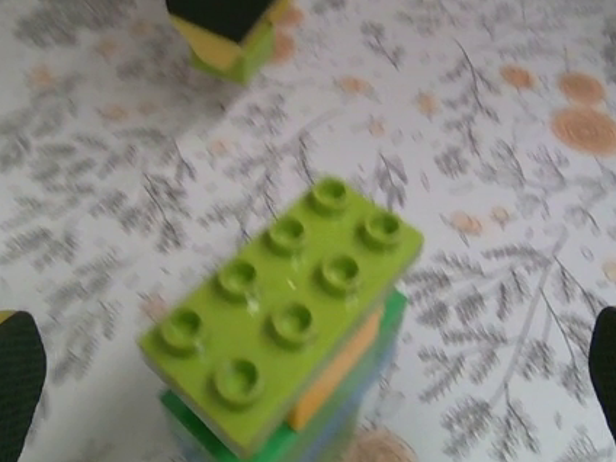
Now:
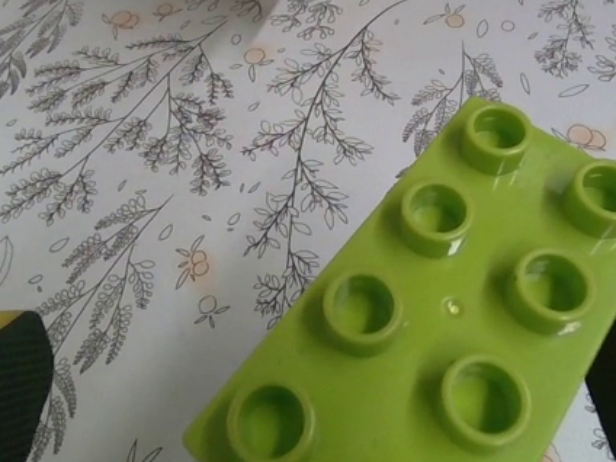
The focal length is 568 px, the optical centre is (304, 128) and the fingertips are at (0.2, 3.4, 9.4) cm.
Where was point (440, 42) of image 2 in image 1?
[363, 146]
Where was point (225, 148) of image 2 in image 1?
[186, 219]
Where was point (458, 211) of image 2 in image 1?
[301, 235]
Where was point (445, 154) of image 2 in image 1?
[301, 206]
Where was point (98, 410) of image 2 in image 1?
[69, 415]
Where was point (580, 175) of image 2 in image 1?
[371, 218]
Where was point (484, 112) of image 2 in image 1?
[326, 182]
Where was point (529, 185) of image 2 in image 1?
[347, 225]
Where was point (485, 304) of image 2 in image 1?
[310, 284]
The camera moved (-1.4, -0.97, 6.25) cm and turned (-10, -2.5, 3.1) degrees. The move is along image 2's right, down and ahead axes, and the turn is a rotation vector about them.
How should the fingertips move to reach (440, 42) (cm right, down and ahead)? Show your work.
Match in image 1: (363, 146)
Lens distortion: small
Corrected for the turn = (363, 146) rotated by (10, 2.5, -3.1) degrees = (387, 42)
Shift in x = 387 − 440 = -53 px
Pixels from centre = 387 − 304 = 83 px
Depth = (focal length × move right − pixels from centre × move ahead) ÷ shift = (568 × (-1.4) − 83 × 6.25) ÷ (-53) = (-795.2 − 518.75) ÷ (-53) = -1313.95 ÷ (-53) = 24.8 cm
Right of the camera = (x − centre x) × depth ÷ focal length = (440 − 304) × 24.8 ÷ 568 = 5.9 cm
Down from the camera = (y − centre y) × depth ÷ focal length = (42 − 128) × 24.8 ÷ 568 = -3.8 cm
Offset = (right, down, depth) − fingertips = (5.9, -3.8, 24.8) − (0.2, 3.4, 9.4) = (5.7, -7.2, 15.4) cm
Is that point where the fingertips would close? no
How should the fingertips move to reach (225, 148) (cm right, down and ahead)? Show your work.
Match in image 1: (186, 219)
Lens distortion: small
Corrected for the turn = (186, 219) rotated by (10, 2.5, -3.1) degrees = (215, 124)
Shift in y = 124 − 148 = -24 px
Pixels from centre = 124 − 128 = -4 px
Depth = (focal length × move down − pixels from centre × move ahead) ÷ shift = (568 × (-0.97) − (-4) × 6.25) ÷ (-24) = (-550.96 − (-25)) ÷ (-24) = -525.96 ÷ (-24) = 21.9 cm
Right of the camera = (x − centre x) × depth ÷ focal length = (225 − 304) × 21.9 ÷ 568 = -3.0 cm
Down from the camera = (y − centre y) × depth ÷ focal length = (148 − 128) × 21.9 ÷ 568 = 0.8 cm
Offset = (right, down, depth) − fingertips = (-3.0, 0.8, 21.9) − (0.2, 3.4, 9.4) = (-3.2, -2.6, 12.5) cm
Is that point where the fingertips would close? no
